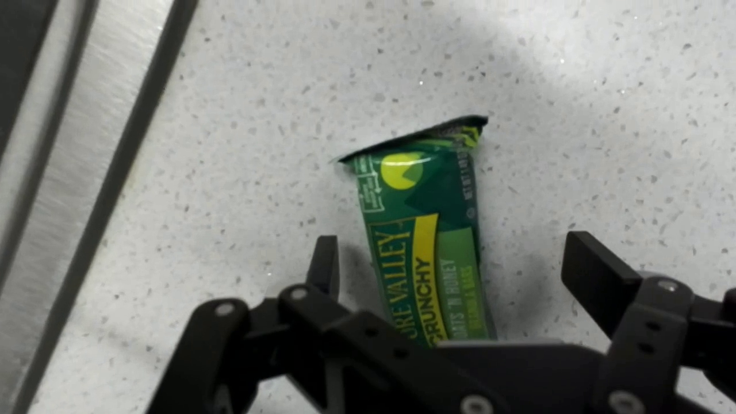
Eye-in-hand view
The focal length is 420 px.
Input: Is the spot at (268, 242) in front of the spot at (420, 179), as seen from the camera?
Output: no
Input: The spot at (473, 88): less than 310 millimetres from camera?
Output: yes
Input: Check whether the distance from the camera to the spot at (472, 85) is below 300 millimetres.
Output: yes
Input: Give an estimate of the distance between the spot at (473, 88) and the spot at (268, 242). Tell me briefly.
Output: My estimate is 103 millimetres.
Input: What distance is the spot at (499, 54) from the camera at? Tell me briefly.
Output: 156 millimetres.
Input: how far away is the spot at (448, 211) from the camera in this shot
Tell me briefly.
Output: Roughly 146 millimetres from the viewpoint.
